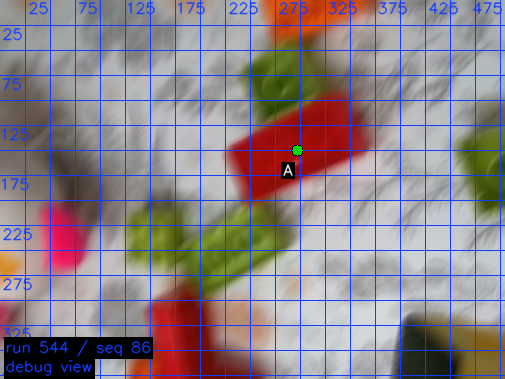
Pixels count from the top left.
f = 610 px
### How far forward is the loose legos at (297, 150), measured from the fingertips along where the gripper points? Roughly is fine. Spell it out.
seven inches

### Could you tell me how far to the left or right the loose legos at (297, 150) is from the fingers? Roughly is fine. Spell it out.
right: two inches

